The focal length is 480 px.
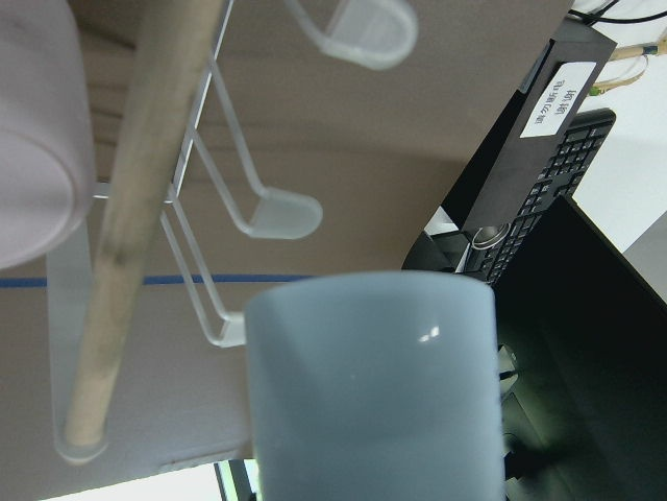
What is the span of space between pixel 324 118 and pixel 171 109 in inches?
9.59

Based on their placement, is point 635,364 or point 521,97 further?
point 521,97

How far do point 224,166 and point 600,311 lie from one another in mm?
347

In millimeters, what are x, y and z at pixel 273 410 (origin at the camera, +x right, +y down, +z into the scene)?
(-14, 36, 108)

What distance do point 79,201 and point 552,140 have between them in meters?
0.496

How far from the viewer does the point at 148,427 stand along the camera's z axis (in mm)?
554

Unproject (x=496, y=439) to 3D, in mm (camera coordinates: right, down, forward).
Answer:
(39, 46, 115)

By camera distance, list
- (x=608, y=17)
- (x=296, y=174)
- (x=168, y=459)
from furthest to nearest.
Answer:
(x=168, y=459)
(x=608, y=17)
(x=296, y=174)

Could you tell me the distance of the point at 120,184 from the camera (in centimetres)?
11.4

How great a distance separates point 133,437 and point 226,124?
1.382ft

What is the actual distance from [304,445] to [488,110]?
354mm

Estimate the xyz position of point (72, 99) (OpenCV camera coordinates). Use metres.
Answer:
(-0.071, -0.040, 0.130)

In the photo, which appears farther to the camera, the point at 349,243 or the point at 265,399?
the point at 349,243

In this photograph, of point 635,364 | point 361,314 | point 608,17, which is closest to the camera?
point 361,314

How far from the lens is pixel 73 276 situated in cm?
24.2

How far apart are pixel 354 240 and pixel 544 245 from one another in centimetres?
19.4

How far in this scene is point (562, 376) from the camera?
0.475 meters

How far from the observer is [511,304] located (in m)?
0.535

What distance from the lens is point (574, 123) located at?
0.594 metres

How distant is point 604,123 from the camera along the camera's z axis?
0.612 m

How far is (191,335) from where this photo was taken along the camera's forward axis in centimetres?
45.9

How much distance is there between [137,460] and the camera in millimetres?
603
